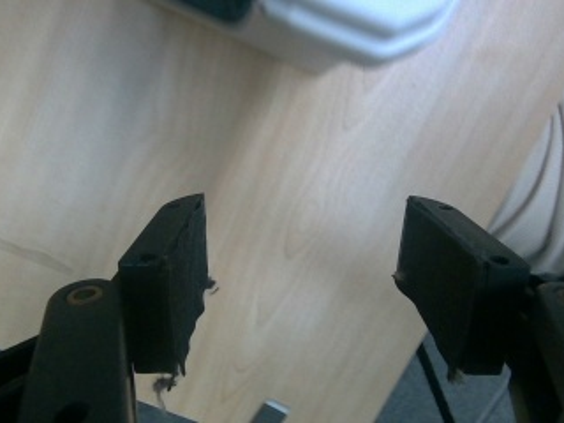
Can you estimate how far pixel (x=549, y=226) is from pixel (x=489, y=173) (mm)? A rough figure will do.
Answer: approximately 116 mm
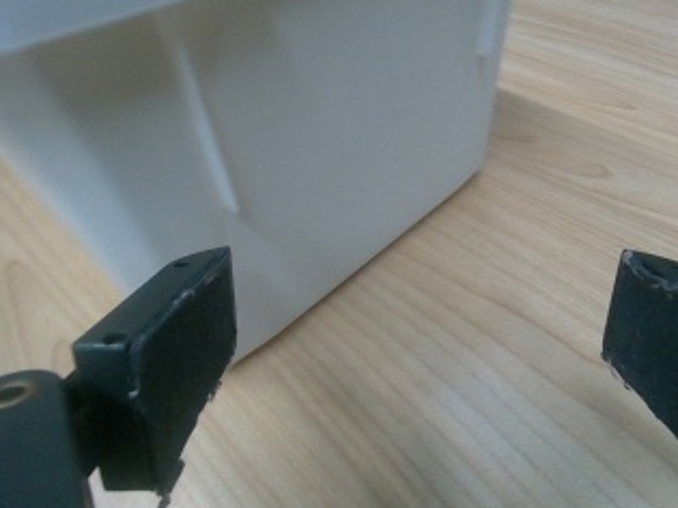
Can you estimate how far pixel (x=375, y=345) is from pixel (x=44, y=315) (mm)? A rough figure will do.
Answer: approximately 131 mm
